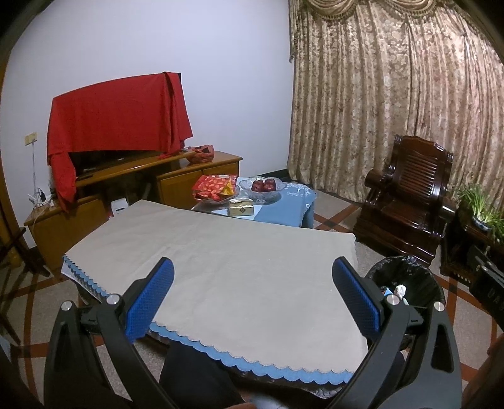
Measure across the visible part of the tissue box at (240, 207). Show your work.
Actual size ≈ 11.6 cm
Edges: (229, 207), (253, 207)
Size in the image = 253 - 229 = 24 px
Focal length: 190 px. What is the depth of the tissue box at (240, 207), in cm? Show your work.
Depth = focal length * actual size / size in the image = 190 * 11.6 / 24 = 91.8 cm
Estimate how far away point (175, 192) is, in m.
1.471
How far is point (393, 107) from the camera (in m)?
1.488
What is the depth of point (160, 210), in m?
1.004
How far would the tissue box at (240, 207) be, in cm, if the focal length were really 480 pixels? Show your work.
Depth = focal length * actual size / size in the image = 480 * 11.6 / 24 = 232.0 cm
